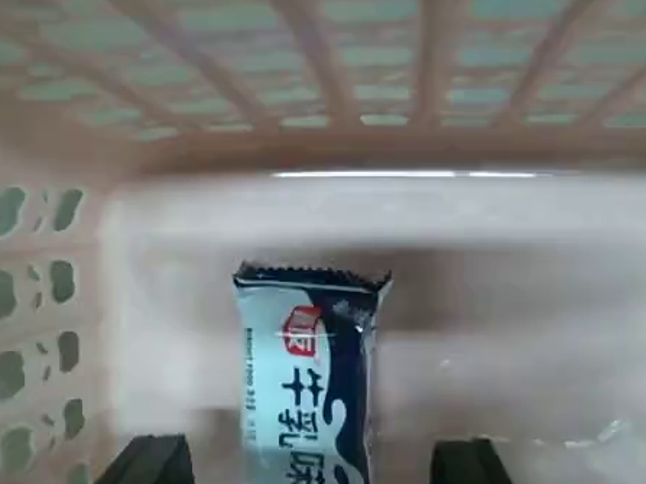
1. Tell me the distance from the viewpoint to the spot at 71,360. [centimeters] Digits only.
18
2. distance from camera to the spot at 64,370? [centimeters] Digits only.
17
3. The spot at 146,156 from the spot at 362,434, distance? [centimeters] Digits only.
11
